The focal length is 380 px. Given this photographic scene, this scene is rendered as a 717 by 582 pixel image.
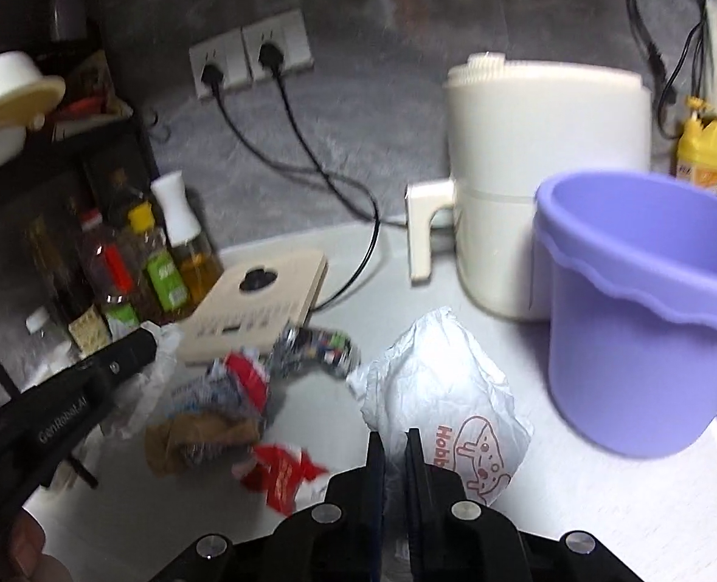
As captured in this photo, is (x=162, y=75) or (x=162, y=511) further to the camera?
(x=162, y=75)

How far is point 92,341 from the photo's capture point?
425 mm

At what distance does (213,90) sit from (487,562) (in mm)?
586

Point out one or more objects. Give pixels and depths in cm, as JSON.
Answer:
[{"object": "purple bucket", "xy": [658, 317], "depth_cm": 13.6}, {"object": "crumpled trash", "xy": [244, 408], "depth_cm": 28.7}]

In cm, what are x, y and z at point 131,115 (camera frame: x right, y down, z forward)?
(-35.8, -28.8, 46.4)

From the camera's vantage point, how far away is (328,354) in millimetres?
333

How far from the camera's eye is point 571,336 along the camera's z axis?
20.8 cm

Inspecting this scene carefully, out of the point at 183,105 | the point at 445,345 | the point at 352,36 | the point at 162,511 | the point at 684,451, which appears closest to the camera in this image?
the point at 445,345

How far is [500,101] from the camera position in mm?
261

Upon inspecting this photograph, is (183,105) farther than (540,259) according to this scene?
Yes

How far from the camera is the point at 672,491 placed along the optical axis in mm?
164

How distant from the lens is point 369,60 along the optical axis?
1.449 ft

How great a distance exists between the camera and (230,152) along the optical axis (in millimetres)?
523

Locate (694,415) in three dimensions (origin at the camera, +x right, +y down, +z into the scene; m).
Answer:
(0.210, 0.070, 0.154)

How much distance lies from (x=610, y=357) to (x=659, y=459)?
4.66 inches

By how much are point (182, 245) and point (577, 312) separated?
52.5 cm

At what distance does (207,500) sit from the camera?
0.255 metres

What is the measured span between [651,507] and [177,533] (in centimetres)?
36.0
